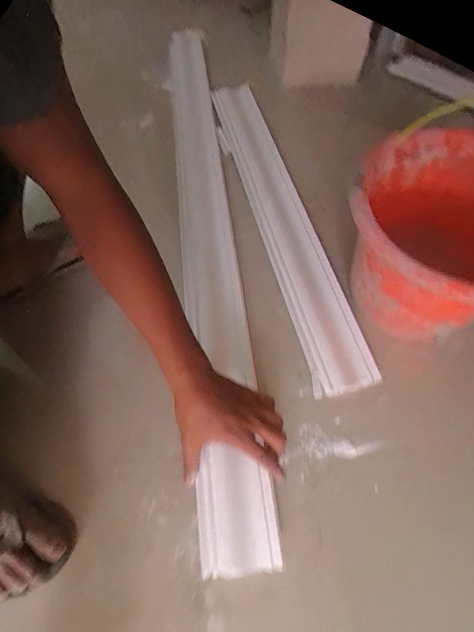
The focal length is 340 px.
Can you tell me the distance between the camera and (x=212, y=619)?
353 mm

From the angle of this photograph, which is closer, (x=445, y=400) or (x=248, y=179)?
(x=445, y=400)

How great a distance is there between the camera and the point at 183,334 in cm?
39.2

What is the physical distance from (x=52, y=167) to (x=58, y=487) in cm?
38.5

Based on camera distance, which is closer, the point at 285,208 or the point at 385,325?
the point at 385,325

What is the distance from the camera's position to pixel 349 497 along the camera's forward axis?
42.3 cm

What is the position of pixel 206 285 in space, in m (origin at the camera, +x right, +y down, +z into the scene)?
(-0.052, -0.051, 0.579)

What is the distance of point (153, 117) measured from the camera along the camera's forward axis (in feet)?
2.841

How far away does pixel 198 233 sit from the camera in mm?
629

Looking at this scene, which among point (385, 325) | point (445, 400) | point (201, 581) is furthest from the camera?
point (385, 325)

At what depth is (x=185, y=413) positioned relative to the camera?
0.399m

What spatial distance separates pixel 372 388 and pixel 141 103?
2.908ft

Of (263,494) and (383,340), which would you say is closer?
(263,494)

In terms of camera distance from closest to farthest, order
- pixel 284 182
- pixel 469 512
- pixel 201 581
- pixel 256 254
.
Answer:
pixel 201 581, pixel 469 512, pixel 256 254, pixel 284 182

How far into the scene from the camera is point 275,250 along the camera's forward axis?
2.009 ft

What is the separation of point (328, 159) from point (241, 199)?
0.280m

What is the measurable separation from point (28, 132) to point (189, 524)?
17.60 inches

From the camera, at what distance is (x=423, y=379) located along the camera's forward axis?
49.1cm

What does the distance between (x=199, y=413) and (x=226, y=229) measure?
0.348 metres

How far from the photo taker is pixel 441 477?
42.4 cm

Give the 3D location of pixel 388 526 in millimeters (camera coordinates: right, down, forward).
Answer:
(186, 259, 407)

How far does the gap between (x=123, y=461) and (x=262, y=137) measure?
72.3 cm

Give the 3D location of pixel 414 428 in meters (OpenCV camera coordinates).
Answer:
(0.237, 0.151, 0.448)
